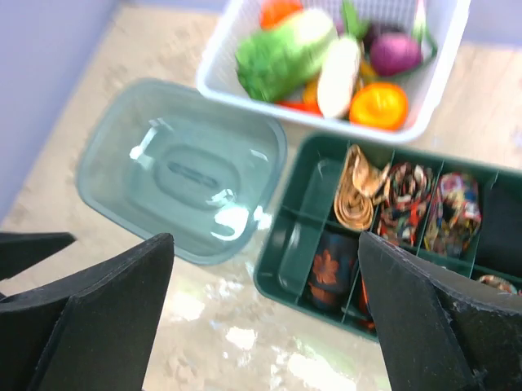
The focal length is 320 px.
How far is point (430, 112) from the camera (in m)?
0.390
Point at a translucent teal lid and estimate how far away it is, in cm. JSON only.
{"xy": [183, 164], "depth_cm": 59.3}
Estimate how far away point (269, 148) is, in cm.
55.3
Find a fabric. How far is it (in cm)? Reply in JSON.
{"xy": [453, 220], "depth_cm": 37.1}
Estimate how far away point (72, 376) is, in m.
0.074
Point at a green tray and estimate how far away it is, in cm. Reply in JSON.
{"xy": [305, 215], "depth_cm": 44.4}
